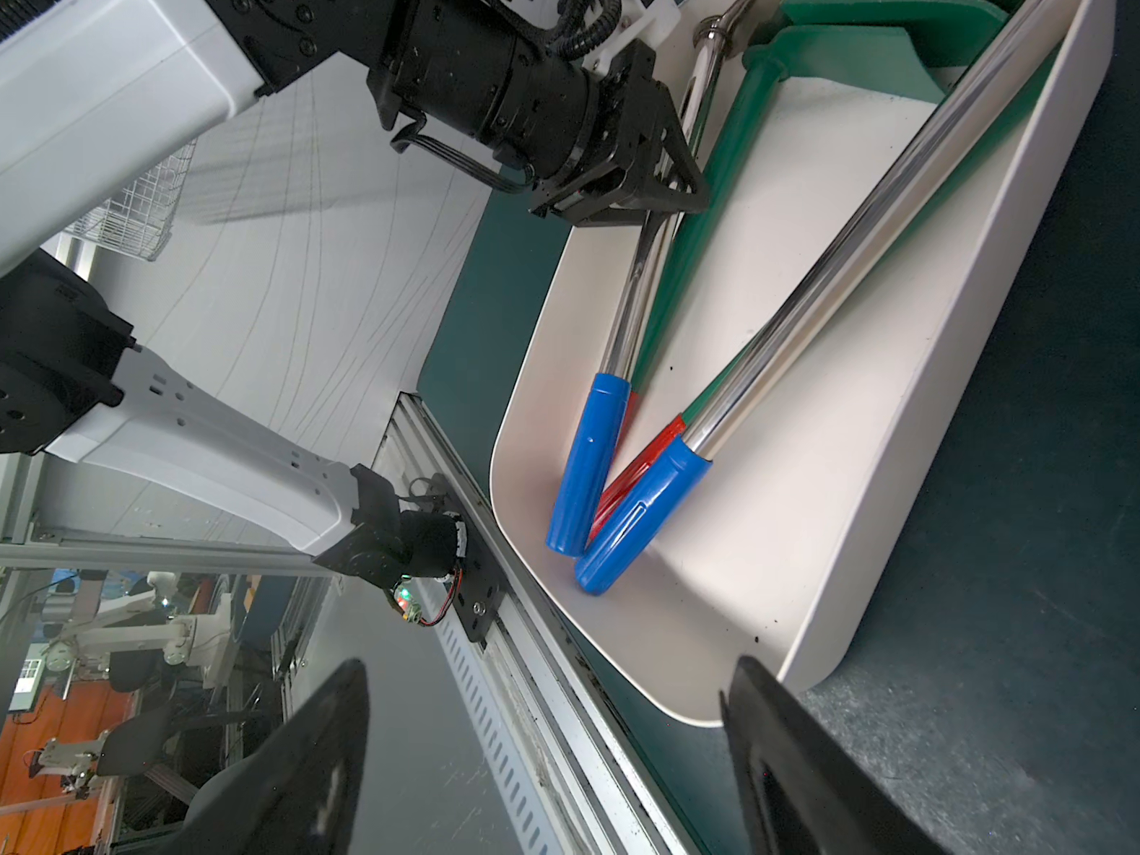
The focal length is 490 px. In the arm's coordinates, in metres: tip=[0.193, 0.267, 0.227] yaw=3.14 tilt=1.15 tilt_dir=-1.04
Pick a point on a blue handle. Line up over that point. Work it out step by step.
Blue handle: at (662, 489)
Going straight down, the gripper lands at: (895, 674)
Error right in the picture ≈ -0.079 m
Error up in the picture ≈ 0.089 m
Picture right, in the arm's axes = (cos(yaw), sin(yaw)) = (cos(3.14), sin(3.14)) = (-1.000, 0.002)
Picture up, in the arm's axes = (-sin(yaw), cos(yaw)) = (-0.002, -1.000)
Move = error right * picture right + error up * picture up = -0.079 * (-1.000, 0.002) + 0.089 * (-0.002, -1.000) = (0.079, -0.089) m
New position = tip + move = (0.193, 0.267) + (0.079, -0.089) = (0.272, 0.178) m
Distance to move = sqrt(0.079^2 + (-0.089)^2) = 0.119 m
Lined up already (within 0.02 m)? 0.119 >= 0.02, so no
